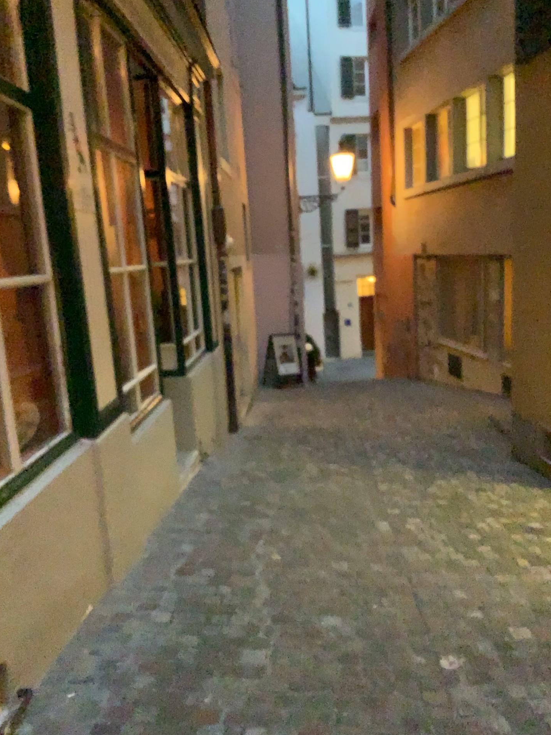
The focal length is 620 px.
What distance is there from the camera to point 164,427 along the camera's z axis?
4563 mm

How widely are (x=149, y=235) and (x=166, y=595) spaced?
104 inches

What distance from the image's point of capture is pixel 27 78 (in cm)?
271

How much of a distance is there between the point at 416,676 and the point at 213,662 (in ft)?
2.55

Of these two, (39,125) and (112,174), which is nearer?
(39,125)

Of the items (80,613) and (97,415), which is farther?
(97,415)

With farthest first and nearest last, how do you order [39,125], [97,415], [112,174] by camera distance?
[112,174] > [97,415] > [39,125]

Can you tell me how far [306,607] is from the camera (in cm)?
291

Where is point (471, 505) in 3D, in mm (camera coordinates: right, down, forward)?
(1373, 964, 4352)

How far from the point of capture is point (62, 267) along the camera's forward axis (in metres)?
2.92

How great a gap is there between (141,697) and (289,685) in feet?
1.74

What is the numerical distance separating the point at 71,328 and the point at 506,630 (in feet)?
7.83

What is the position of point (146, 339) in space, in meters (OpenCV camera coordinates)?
(-0.96, -0.20, 4.61)

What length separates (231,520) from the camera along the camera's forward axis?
412 cm

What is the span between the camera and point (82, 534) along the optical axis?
287cm

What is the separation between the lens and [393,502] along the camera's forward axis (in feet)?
14.6

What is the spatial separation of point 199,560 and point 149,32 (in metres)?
3.64

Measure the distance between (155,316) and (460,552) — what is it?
275 cm

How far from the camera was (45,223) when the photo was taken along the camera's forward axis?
2816 millimetres

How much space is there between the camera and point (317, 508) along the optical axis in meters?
4.33

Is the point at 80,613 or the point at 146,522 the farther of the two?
the point at 146,522

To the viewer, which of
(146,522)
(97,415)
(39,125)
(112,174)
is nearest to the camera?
(39,125)

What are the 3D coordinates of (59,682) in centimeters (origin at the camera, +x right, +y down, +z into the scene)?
(-80, 117, 231)
